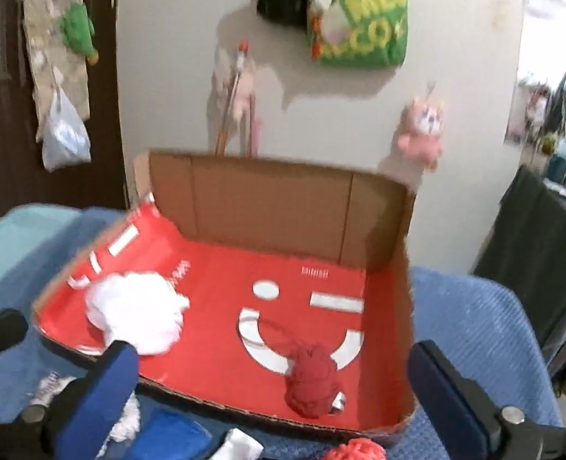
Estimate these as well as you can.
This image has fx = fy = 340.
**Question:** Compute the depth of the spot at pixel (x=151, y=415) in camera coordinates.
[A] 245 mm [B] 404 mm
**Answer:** [A]

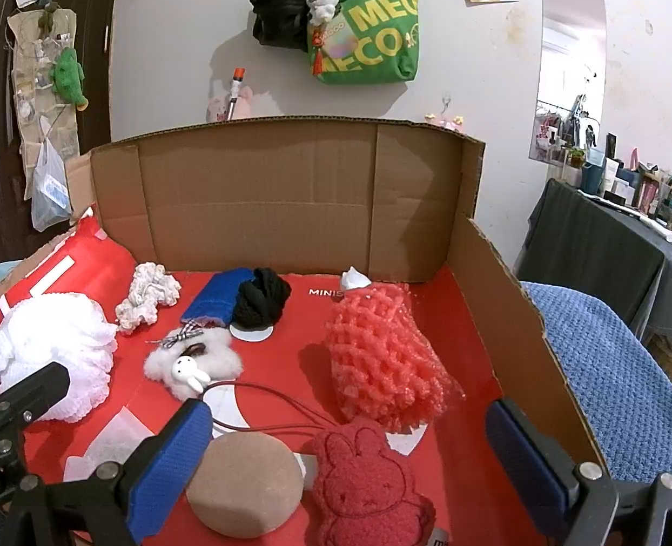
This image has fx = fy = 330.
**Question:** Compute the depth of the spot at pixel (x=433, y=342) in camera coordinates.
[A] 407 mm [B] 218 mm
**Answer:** [B]

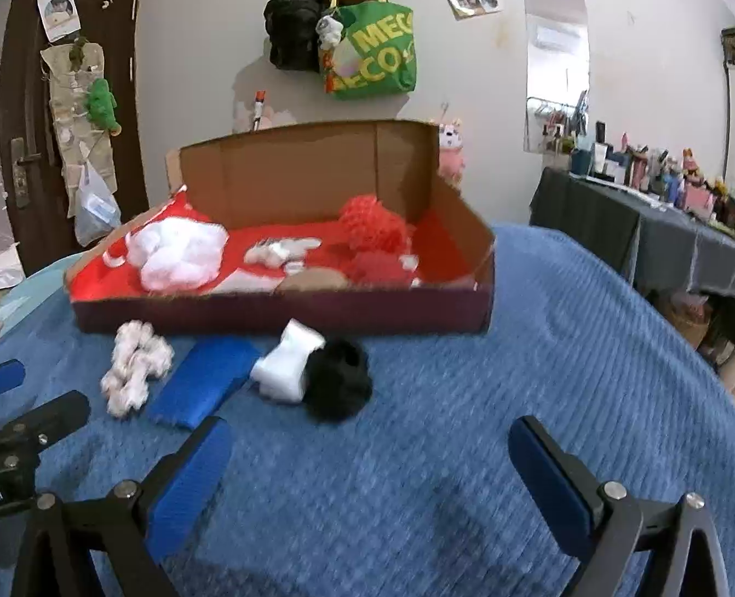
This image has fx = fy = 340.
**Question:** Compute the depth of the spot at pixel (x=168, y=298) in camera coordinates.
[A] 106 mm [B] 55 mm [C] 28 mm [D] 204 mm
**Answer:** [D]

